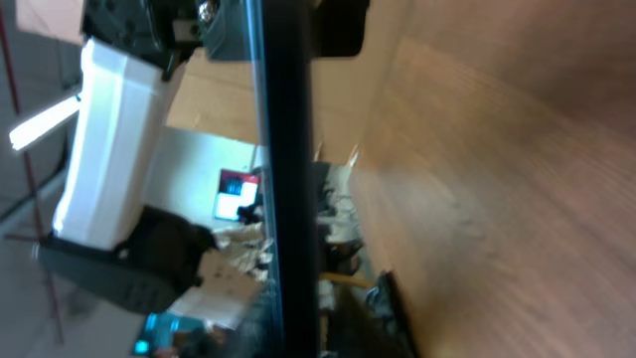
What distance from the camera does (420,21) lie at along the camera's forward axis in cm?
65.6

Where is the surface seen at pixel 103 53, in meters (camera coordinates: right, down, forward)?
(-0.152, -0.089, 0.230)

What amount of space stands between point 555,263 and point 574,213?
1.94 inches

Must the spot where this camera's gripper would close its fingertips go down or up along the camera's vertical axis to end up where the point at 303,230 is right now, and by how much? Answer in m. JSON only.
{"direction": "up", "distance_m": 0.025}

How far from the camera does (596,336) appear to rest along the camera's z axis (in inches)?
9.98

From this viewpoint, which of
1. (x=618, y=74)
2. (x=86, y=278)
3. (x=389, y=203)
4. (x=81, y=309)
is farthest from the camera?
(x=81, y=309)

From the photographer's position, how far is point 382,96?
0.782 meters

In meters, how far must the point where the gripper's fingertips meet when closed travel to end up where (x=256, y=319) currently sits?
0.030

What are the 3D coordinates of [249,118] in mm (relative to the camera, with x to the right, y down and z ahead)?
(-162, -146, 801)

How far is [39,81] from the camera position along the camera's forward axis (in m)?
2.820

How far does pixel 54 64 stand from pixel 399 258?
3.674 m

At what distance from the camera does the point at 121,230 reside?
33.5 centimetres

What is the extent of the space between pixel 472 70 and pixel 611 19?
182mm

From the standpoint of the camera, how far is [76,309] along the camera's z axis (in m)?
3.292

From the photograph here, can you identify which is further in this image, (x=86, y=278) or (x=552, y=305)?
(x=86, y=278)

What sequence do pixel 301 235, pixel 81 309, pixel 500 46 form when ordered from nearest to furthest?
pixel 301 235
pixel 500 46
pixel 81 309

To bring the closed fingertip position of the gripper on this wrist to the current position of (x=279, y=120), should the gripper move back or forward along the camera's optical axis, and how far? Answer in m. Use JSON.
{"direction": "back", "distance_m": 0.040}

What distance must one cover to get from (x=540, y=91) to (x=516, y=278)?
0.202m

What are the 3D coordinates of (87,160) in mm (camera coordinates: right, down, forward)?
(-198, -15, 279)

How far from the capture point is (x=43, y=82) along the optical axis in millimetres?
2855

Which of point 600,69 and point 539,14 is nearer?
point 600,69

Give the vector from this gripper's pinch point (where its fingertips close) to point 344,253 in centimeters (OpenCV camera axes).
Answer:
(19.8, 47.5, 208.5)

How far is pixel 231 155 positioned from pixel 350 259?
2.004m

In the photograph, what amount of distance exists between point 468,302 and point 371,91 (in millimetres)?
556

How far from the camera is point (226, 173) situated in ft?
8.400

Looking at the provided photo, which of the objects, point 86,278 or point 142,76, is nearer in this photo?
point 142,76

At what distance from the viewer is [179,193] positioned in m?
3.572
